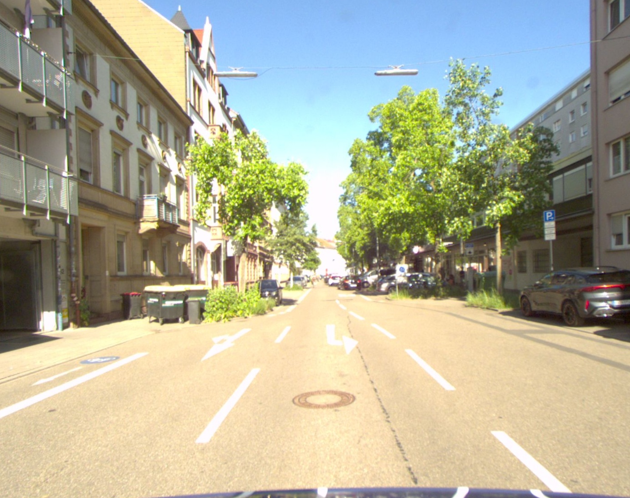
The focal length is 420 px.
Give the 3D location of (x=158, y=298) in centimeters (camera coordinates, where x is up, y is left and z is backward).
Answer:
(-176, 537, -1437)

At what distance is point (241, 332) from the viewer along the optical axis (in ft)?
41.5

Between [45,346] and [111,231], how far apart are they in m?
6.39

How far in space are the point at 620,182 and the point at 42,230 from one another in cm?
1967

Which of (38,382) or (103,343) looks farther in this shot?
(103,343)

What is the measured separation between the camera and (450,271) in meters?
43.7

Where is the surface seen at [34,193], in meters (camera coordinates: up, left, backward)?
(1.29, 6.72, -10.24)

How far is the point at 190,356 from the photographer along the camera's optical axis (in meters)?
9.14

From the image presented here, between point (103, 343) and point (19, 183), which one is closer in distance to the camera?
point (19, 183)

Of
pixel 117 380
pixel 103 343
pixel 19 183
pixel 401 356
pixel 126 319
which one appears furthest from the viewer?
pixel 126 319

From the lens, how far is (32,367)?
8490 mm

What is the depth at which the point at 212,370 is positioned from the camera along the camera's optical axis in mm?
7554

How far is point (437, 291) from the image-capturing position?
24.6 metres

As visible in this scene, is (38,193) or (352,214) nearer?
(38,193)

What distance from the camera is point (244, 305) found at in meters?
16.5

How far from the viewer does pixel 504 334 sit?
1077 centimetres

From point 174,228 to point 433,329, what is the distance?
13.2m

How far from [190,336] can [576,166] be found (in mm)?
20811

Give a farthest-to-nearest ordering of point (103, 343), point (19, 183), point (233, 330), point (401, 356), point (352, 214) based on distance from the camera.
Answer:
point (352, 214) → point (233, 330) → point (103, 343) → point (19, 183) → point (401, 356)

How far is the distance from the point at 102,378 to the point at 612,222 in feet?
58.9

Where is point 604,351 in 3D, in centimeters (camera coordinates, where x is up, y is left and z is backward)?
(-212, -596, -827)

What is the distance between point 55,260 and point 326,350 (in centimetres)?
907

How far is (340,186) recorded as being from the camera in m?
65.8
